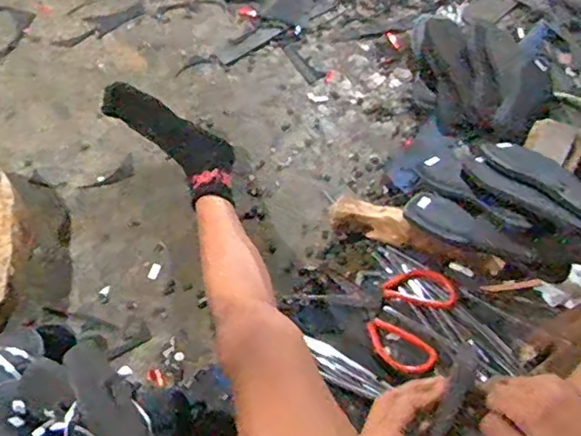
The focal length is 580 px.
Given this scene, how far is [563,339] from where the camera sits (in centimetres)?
77.9

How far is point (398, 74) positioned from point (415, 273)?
1.432ft

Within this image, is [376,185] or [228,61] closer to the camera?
[376,185]

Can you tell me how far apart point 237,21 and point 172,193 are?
18.02 inches

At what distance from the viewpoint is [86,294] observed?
0.865m

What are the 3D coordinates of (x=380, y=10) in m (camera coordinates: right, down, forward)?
(0.187, -0.428, 1.202)

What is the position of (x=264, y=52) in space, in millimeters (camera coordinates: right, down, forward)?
(-51, -324, 1140)

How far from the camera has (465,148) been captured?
3.111ft

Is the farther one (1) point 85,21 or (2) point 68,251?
(1) point 85,21

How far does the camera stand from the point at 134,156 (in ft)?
3.189

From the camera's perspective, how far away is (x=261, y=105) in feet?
3.406

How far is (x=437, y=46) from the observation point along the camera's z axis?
43.83 inches

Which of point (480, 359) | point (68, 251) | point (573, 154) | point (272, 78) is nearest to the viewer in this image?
point (480, 359)

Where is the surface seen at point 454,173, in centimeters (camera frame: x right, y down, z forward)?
(25.3, -6.9, 89.7)

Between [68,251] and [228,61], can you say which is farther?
[228,61]

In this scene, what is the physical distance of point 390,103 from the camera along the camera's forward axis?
107.4cm

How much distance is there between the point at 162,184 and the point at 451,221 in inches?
18.07

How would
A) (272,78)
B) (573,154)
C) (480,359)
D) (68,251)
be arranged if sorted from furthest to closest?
1. (272,78)
2. (573,154)
3. (68,251)
4. (480,359)

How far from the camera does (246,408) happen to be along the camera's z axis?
2.043ft

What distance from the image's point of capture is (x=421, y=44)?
3.704 ft

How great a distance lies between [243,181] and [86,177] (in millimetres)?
261

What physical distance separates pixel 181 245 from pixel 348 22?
0.605 m

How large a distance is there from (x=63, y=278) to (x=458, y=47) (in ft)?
2.633
